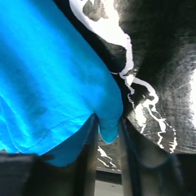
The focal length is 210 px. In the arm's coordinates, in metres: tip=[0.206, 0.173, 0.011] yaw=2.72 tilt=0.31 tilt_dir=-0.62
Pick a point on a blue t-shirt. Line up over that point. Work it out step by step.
Blue t-shirt: at (8, 68)
Going straight down, the gripper lands at: (107, 118)
Offset right in the image: about -0.060 m
Offset up in the image: about 0.041 m
Image right, in the arm's axes = (cos(yaw), sin(yaw)) = (cos(2.72), sin(2.72)) = (-0.912, 0.409)
Image up, in the arm's axes = (-sin(yaw), cos(yaw)) = (-0.409, -0.912)
Move = offset right * image right + offset up * image up = -0.060 * (-0.912, 0.409) + 0.041 * (-0.409, -0.912) = (0.038, -0.062) m
Target = tip + move = (0.206, 0.173) + (0.038, -0.062) = (0.244, 0.111) m
Length of the move = sqrt(0.038^2 + (-0.062)^2) = 0.073 m
Lined up already (within 0.02 m)? 0.073 >= 0.02, so no
